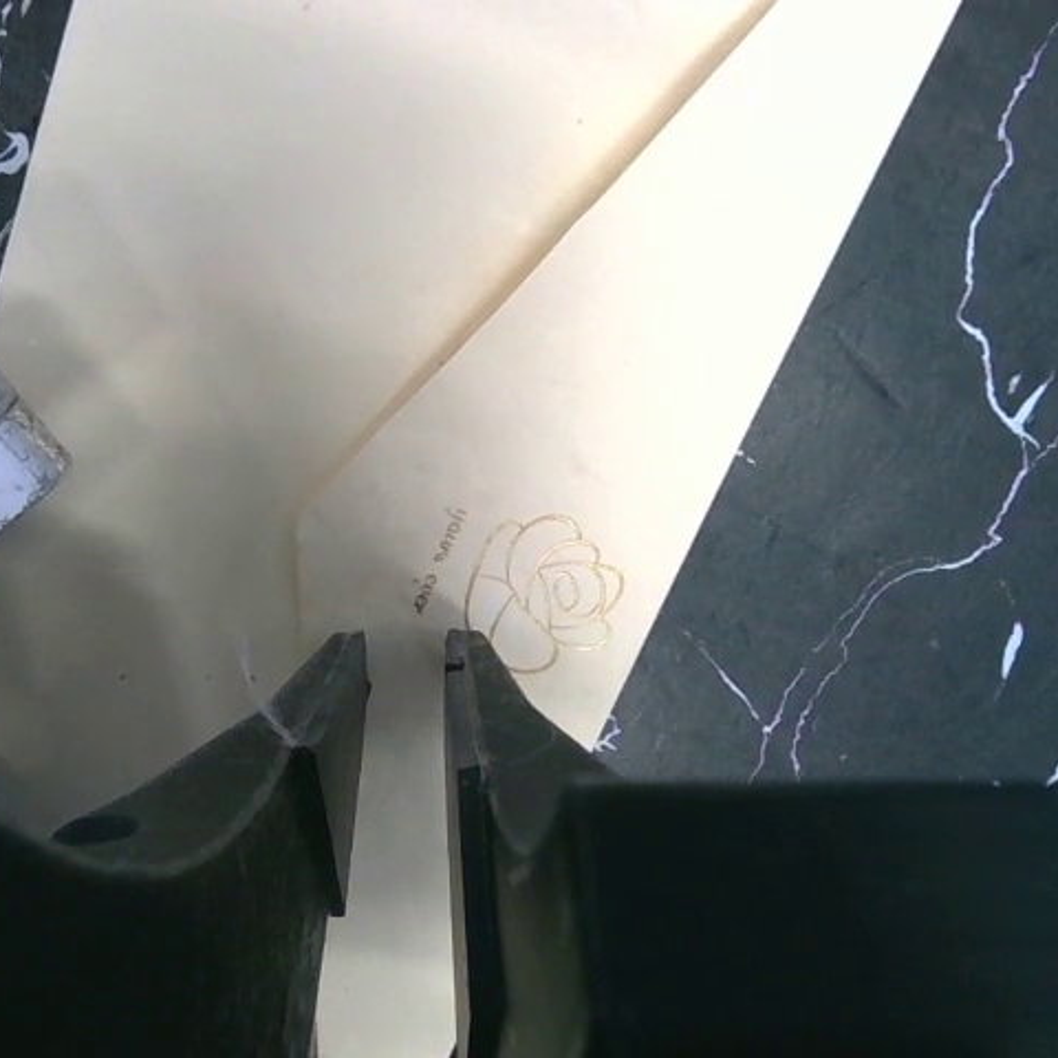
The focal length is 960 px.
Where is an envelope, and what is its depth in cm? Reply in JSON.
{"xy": [386, 474], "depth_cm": 14.4}
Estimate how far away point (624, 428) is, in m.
0.15
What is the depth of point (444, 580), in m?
0.15
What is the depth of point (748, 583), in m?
0.16
